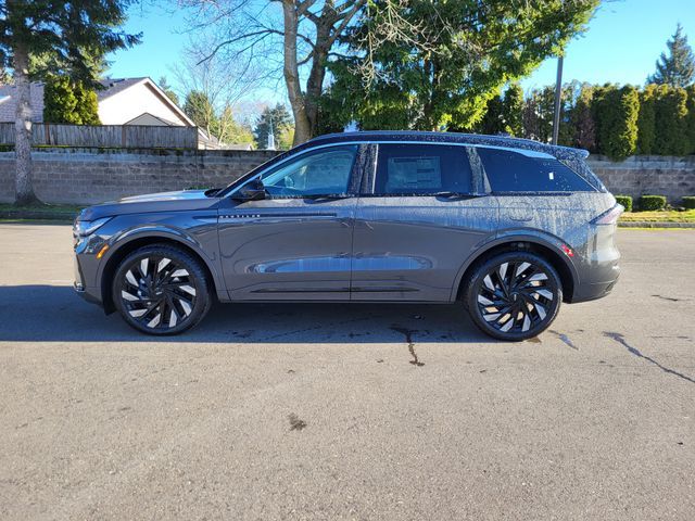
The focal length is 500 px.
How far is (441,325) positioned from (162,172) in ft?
51.7

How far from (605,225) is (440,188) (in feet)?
5.17

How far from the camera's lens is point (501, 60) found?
1344cm

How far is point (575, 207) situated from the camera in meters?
4.60

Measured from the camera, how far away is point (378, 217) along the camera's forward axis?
451cm

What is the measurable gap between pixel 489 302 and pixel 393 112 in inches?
437

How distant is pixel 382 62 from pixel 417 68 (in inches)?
37.7

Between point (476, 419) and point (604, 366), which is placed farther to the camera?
point (604, 366)

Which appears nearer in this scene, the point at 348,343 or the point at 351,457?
the point at 351,457

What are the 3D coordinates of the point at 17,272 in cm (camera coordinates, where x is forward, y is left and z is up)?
(724, 479, -18)

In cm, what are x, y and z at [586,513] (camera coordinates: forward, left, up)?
(241, -116, -123)

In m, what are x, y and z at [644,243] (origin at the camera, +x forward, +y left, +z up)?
(11.56, -6.89, 0.39)

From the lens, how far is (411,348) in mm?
4523

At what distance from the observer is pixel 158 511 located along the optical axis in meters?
2.39

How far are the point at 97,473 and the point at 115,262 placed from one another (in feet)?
8.06

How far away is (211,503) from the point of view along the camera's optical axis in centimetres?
246

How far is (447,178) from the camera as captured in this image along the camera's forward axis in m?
4.62

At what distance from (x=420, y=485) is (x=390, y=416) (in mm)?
714

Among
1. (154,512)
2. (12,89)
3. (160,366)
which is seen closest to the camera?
(154,512)

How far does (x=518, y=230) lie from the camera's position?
15.0ft

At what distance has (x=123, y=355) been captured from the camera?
4.27 metres

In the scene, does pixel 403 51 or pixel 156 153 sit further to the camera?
pixel 156 153

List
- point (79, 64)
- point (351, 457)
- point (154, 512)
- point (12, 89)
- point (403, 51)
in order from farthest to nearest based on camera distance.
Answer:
point (12, 89), point (79, 64), point (403, 51), point (351, 457), point (154, 512)
